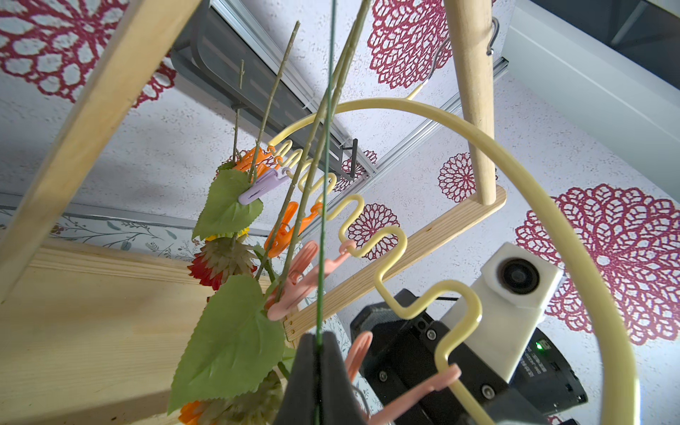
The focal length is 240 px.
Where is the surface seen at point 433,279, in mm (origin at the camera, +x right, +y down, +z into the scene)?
(378, 222, 818)

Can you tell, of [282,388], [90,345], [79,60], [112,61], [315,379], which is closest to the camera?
[315,379]

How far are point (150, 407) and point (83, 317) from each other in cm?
15.1

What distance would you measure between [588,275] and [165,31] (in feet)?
0.671

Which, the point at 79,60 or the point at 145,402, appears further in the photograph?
the point at 145,402

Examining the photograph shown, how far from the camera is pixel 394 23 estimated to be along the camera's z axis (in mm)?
482

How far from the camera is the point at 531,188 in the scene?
11.7cm

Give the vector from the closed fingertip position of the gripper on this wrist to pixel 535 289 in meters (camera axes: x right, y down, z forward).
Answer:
(0.134, -0.004, 0.054)

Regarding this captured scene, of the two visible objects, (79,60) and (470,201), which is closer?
(79,60)

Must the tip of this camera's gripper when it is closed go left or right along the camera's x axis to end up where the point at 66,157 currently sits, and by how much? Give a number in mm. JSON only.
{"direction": "left", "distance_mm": 142}

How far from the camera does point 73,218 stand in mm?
408

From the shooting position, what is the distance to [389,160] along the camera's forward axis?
925mm

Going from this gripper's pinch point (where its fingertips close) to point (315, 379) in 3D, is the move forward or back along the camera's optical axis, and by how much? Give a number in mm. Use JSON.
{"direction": "back", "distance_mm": 23}

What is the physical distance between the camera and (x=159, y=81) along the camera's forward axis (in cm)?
36.3

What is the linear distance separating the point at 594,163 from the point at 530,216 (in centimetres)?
20.5

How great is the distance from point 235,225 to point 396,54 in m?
0.525

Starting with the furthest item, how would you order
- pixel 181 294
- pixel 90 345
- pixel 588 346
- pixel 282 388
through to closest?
pixel 588 346 → pixel 181 294 → pixel 90 345 → pixel 282 388

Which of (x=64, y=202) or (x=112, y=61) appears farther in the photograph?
(x=64, y=202)

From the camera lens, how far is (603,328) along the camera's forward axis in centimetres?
8.7

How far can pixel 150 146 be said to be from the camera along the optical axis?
0.435 meters

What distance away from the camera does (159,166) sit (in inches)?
18.77

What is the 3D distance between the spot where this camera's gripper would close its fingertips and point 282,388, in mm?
154

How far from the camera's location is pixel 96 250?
35.8cm

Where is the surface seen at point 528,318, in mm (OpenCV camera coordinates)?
(131, 65, 151)

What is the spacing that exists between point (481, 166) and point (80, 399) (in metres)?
0.596

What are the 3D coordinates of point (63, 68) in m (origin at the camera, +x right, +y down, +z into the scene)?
(-0.320, -0.165, 0.292)

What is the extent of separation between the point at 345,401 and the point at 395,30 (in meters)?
0.607
